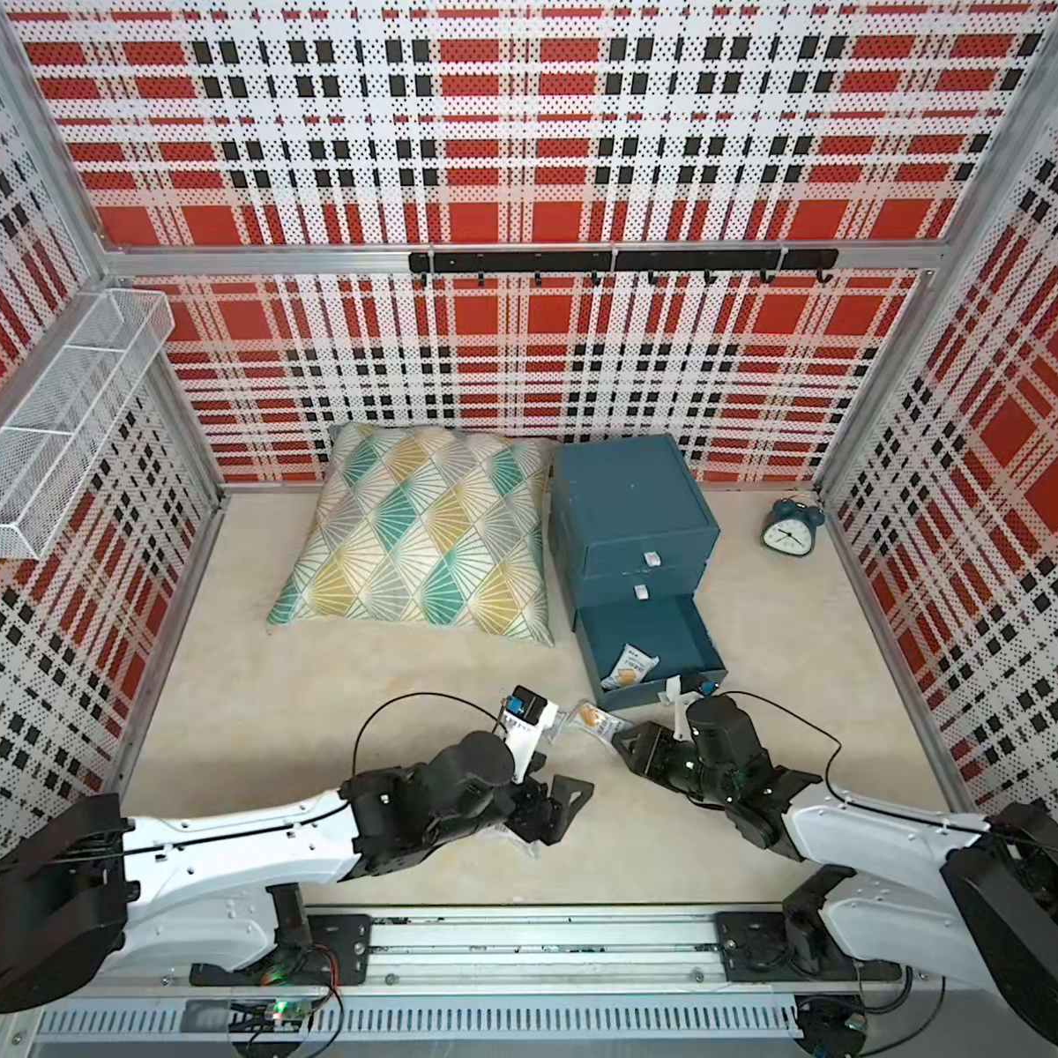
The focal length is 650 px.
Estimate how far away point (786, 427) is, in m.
1.20
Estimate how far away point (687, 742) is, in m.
0.80
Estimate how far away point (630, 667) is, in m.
0.97
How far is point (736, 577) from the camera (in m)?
1.12
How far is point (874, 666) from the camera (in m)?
0.99
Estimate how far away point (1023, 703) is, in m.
0.82
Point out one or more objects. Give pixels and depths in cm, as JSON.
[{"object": "teal alarm clock", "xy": [791, 526], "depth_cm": 109.8}, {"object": "aluminium base rail", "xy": [633, 983], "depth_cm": 73.2}, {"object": "patterned green yellow pillow", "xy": [419, 526], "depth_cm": 96.2}]
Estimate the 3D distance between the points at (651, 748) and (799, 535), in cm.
52.5
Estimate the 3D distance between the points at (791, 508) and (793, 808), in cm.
60.2
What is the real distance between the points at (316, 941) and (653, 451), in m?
0.78
